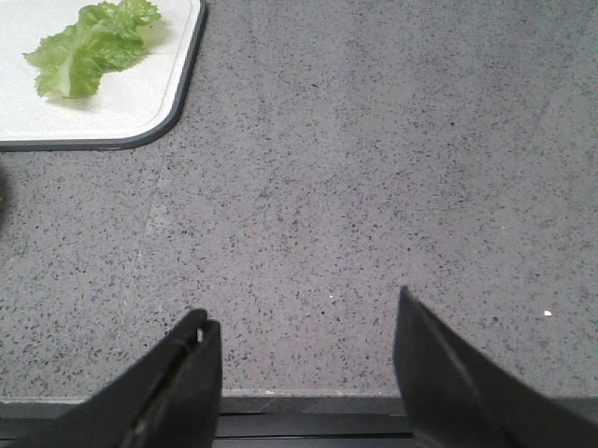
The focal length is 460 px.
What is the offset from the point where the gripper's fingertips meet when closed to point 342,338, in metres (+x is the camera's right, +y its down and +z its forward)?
(0.025, 0.043, 0.159)

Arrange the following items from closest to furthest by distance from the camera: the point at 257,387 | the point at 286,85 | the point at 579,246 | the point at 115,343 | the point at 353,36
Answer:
the point at 257,387 → the point at 115,343 → the point at 579,246 → the point at 286,85 → the point at 353,36

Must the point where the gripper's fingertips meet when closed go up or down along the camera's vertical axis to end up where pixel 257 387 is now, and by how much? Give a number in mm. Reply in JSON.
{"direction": "down", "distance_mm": 67}

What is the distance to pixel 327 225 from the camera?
12.82 inches

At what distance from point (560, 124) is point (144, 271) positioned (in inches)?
13.36

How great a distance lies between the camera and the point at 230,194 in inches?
13.68

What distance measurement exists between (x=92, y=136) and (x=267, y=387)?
255mm

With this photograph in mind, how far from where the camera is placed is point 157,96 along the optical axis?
411 mm

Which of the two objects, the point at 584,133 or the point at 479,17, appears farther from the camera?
the point at 479,17

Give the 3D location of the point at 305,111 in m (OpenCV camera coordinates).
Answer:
(0.008, -0.088, 0.399)

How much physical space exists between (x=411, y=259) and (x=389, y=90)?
0.577ft

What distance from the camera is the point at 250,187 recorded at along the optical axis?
35.1 centimetres

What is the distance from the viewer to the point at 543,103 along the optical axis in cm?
39.0

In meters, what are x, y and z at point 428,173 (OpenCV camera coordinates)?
(0.100, -0.030, 0.350)

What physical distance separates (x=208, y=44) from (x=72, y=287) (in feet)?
0.917

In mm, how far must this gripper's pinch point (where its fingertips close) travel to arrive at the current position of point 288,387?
159

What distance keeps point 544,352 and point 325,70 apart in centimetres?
29.4

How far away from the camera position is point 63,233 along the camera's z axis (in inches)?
13.12

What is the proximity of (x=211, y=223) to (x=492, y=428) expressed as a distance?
28.4 cm

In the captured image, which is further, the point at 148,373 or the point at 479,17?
the point at 479,17

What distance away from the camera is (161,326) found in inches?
11.29

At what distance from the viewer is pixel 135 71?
17.17 inches

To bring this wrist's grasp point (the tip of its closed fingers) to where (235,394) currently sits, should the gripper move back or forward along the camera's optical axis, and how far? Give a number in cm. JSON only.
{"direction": "forward", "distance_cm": 14.4}

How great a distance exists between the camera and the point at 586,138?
0.363 m

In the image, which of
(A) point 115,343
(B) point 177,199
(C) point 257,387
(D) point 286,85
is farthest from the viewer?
(D) point 286,85

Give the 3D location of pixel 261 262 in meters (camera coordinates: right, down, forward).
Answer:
(-0.024, 0.033, 0.310)

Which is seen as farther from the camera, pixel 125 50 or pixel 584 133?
pixel 125 50
